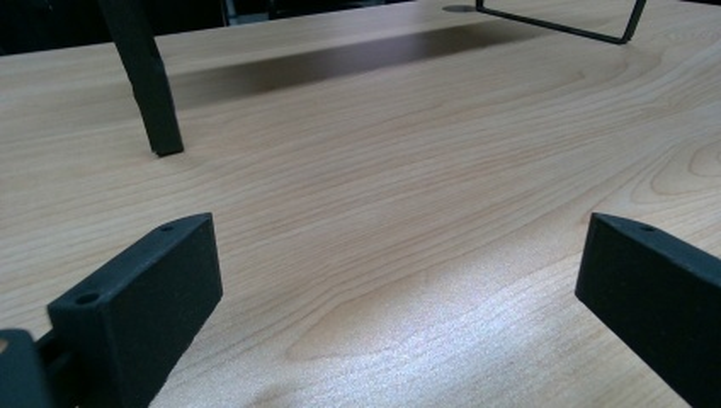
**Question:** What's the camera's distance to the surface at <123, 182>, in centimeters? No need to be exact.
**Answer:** 25 centimeters.

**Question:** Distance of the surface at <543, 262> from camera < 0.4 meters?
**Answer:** Yes.

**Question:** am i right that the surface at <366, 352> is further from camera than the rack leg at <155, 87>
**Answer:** No.

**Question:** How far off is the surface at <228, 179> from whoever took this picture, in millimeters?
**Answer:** 252 millimeters.

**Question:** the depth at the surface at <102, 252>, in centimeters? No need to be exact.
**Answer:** 20 centimeters.

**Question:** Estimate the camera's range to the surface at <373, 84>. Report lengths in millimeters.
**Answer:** 383 millimeters.

